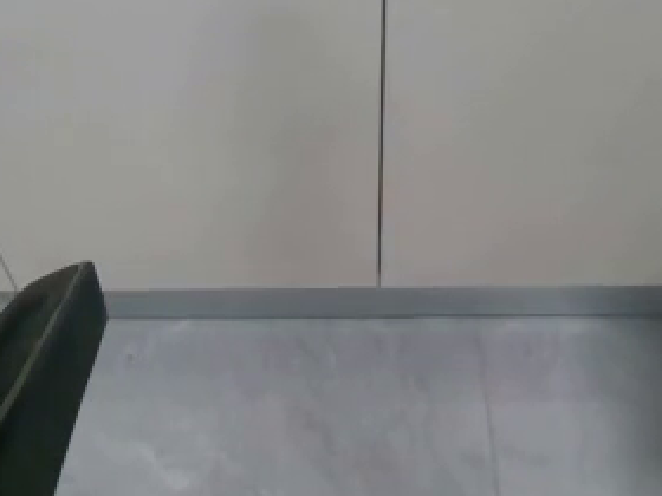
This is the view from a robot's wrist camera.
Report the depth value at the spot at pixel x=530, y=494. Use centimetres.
about 83.2 centimetres
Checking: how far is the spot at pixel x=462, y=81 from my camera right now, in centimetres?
about 68.2 centimetres
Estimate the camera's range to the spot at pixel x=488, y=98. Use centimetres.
about 69.4 centimetres
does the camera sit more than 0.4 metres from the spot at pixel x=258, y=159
yes
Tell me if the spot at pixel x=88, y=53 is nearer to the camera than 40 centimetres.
no
